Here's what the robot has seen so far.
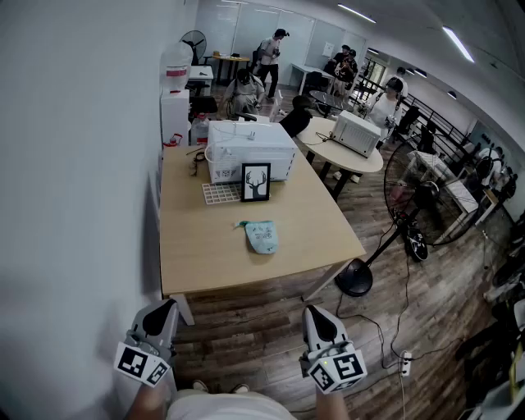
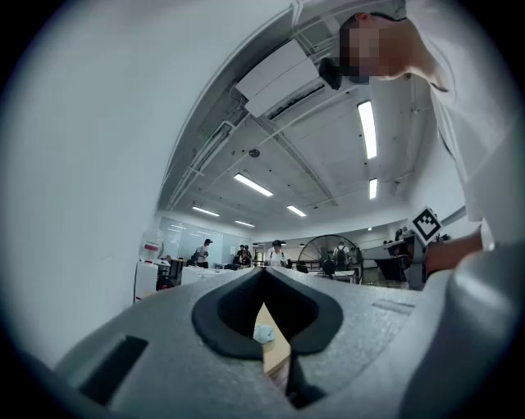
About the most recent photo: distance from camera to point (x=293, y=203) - 578 centimetres.
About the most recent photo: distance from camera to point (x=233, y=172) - 398 centimetres.
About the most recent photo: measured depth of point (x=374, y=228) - 410 centimetres.
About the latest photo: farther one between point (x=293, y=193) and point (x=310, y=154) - Point (x=293, y=193).
